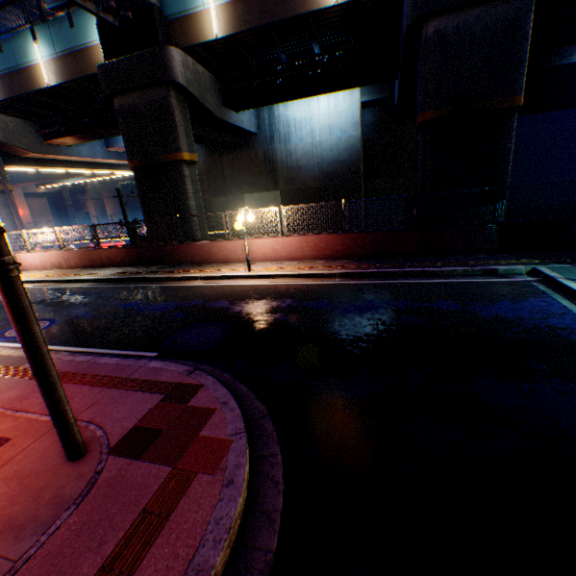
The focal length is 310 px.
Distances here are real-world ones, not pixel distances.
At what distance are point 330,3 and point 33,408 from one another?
15717mm

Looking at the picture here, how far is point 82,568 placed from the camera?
248cm

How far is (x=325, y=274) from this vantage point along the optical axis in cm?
1089

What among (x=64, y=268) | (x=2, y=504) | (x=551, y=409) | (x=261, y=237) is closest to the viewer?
(x=2, y=504)

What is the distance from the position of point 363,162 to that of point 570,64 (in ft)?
39.1

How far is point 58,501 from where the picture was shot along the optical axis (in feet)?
10.2

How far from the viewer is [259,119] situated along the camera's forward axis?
22.4 meters

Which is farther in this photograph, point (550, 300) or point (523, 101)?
point (523, 101)

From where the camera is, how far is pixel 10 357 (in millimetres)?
6631

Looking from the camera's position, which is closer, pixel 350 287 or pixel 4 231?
pixel 4 231

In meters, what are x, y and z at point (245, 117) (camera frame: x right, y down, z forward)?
(-2.80, -11.20, 20.56)

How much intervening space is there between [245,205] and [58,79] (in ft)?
42.0

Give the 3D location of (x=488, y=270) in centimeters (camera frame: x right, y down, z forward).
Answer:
(610, -52, 945)

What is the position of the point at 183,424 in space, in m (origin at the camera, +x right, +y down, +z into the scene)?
(-1.40, 1.83, 4.04)

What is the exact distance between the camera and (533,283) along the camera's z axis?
27.7 ft

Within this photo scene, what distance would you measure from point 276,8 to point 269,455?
15.9 metres

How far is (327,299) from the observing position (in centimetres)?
882

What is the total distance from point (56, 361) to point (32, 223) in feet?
184

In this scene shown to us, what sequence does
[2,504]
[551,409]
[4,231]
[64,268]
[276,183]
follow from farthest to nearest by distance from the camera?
[276,183], [64,268], [551,409], [2,504], [4,231]

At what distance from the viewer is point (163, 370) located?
215 inches

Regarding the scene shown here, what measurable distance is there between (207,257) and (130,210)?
64.5 meters

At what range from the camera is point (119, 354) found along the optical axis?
6729 millimetres

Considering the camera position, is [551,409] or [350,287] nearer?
[551,409]
